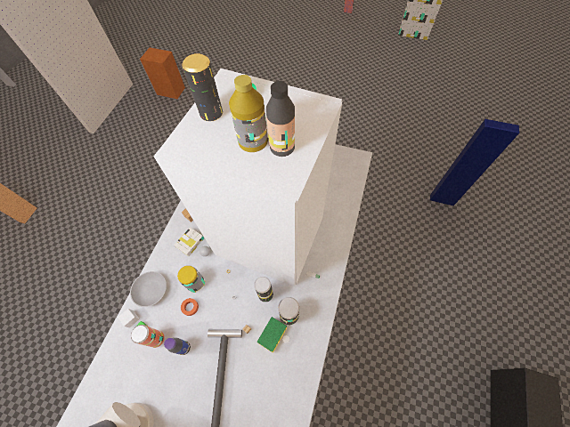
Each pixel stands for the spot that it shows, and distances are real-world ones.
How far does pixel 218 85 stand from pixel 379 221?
1777mm

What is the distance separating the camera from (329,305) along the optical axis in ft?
3.497

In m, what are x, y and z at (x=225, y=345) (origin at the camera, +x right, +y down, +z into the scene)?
(-0.190, 0.424, 0.993)

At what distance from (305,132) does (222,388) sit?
789 millimetres

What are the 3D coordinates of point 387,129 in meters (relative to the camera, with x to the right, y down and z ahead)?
(0.893, -0.731, 2.691)

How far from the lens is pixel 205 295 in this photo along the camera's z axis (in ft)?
3.588

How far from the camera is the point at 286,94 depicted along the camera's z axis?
1.730 ft

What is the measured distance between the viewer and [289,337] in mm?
1018

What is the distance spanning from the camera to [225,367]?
98.2 centimetres

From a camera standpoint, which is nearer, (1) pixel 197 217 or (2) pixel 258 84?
(2) pixel 258 84

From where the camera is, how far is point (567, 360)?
5.916 feet

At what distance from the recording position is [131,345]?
3.351 feet

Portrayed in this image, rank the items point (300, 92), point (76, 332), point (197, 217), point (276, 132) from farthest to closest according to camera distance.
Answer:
point (76, 332) → point (197, 217) → point (300, 92) → point (276, 132)

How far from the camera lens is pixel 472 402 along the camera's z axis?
5.635 feet

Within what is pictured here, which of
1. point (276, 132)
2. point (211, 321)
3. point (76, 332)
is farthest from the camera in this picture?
point (76, 332)

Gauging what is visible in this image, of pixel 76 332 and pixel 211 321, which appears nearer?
pixel 211 321

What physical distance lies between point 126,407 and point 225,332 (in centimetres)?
32.6

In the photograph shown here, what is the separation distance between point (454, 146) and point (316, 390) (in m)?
2.370

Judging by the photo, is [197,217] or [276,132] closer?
[276,132]

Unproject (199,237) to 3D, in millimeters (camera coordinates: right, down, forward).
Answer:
(-325, 89, 1173)

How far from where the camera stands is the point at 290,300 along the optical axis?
95.8 cm

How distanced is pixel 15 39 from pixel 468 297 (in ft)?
11.041

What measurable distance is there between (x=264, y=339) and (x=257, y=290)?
166mm
